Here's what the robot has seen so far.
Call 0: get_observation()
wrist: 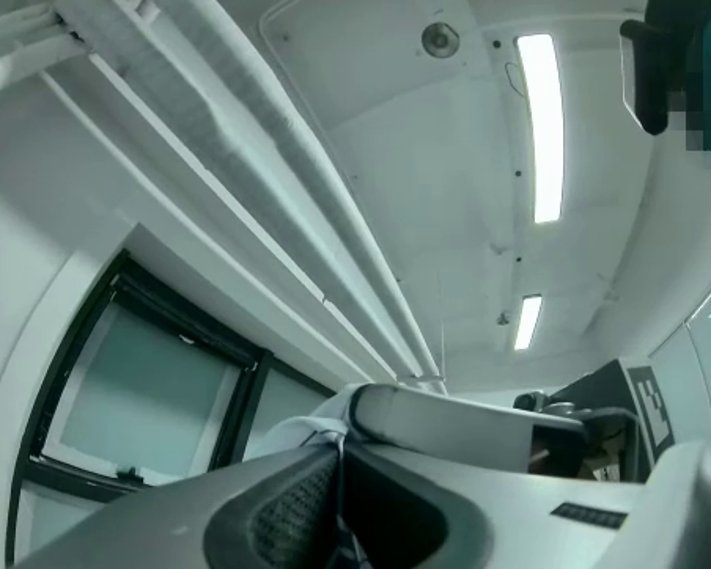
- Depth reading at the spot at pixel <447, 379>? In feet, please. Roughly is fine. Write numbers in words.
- fourteen feet
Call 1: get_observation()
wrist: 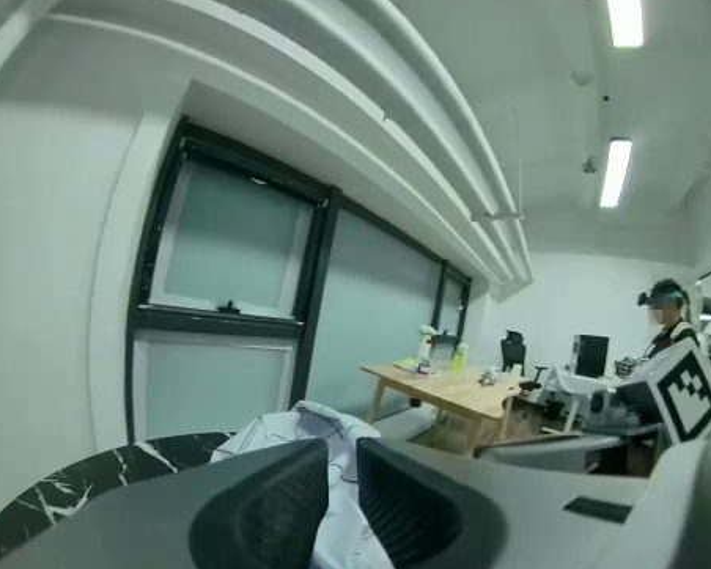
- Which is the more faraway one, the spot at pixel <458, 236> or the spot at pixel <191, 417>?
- the spot at pixel <458, 236>
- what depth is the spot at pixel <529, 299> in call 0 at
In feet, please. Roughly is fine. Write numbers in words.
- seven feet
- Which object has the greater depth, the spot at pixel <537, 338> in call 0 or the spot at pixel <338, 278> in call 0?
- the spot at pixel <537, 338> in call 0
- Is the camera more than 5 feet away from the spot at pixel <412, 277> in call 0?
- yes
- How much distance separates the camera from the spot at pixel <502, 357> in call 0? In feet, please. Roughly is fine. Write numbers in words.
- thirteen feet
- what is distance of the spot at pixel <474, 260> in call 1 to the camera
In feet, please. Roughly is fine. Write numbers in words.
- nine feet
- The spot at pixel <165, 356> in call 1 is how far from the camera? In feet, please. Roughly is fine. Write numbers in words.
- three feet
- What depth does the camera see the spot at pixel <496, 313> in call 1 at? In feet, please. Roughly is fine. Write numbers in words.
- thirteen feet
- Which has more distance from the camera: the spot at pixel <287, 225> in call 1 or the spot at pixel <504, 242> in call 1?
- the spot at pixel <504, 242> in call 1
